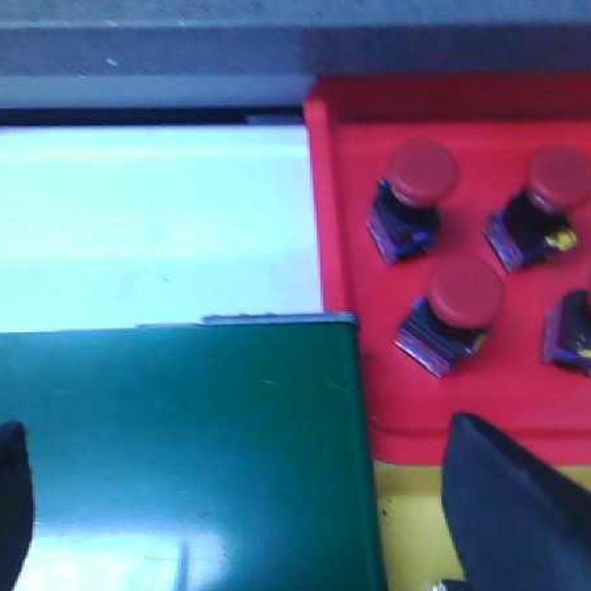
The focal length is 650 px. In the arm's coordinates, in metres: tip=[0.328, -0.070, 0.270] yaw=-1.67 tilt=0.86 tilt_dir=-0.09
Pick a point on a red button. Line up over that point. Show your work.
Red button: pixel (420, 167)
Going straight down, the gripper lands at: (259, 572)
Error right in the picture ≈ 0.092 m
Error up in the picture ≈ 0.194 m
Picture right, in the arm's axes = (cos(yaw), sin(yaw)) = (cos(-1.67), sin(-1.67)) = (-0.099, -0.995)
Picture up, in the arm's axes = (-sin(yaw), cos(yaw)) = (0.995, -0.099)
Move = error right * picture right + error up * picture up = 0.092 * (-0.099, -0.995) + 0.194 * (0.995, -0.099) = (0.184, -0.111) m
New position = tip + move = (0.328, -0.070) + (0.184, -0.111) = (0.512, -0.181) m
Distance to move = sqrt(0.184^2 + (-0.111)^2) = 0.215 m
Lined up already (within 0.02 m)? 0.215 >= 0.02, so no
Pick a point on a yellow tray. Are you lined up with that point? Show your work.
Yellow tray: pixel (418, 549)
Going straight down, the gripper lands at: (259, 572)
Error right in the picture ≈ 0.083 m
Error up in the picture ≈ 0.016 m
Picture right, in the arm's axes = (cos(yaw), sin(yaw)) = (cos(-1.67), sin(-1.67)) = (-0.099, -0.995)
Picture up, in the arm's axes = (-sin(yaw), cos(yaw)) = (0.995, -0.099)
Move = error right * picture right + error up * picture up = 0.083 * (-0.099, -0.995) + 0.016 * (0.995, -0.099) = (0.008, -0.084) m
New position = tip + move = (0.328, -0.070) + (0.008, -0.084) = (0.336, -0.154) m
Distance to move = sqrt(0.008^2 + (-0.084)^2) = 0.084 m
Lined up (within 0.02 m)? 0.084 >= 0.02, so no
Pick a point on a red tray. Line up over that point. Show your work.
Red tray: pixel (575, 418)
Going straight down, the gripper lands at: (259, 572)
Error right in the picture ≈ 0.180 m
Error up in the picture ≈ 0.083 m
Picture right, in the arm's axes = (cos(yaw), sin(yaw)) = (cos(-1.67), sin(-1.67)) = (-0.099, -0.995)
Picture up, in the arm's axes = (-sin(yaw), cos(yaw)) = (0.995, -0.099)
Move = error right * picture right + error up * picture up = 0.180 * (-0.099, -0.995) + 0.083 * (0.995, -0.099) = (0.065, -0.187) m
New position = tip + move = (0.328, -0.070) + (0.065, -0.187) = (0.393, -0.257) m
Distance to move = sqrt(0.065^2 + (-0.187)^2) = 0.198 m
Lined up already (within 0.02 m)? 0.198 >= 0.02, so no
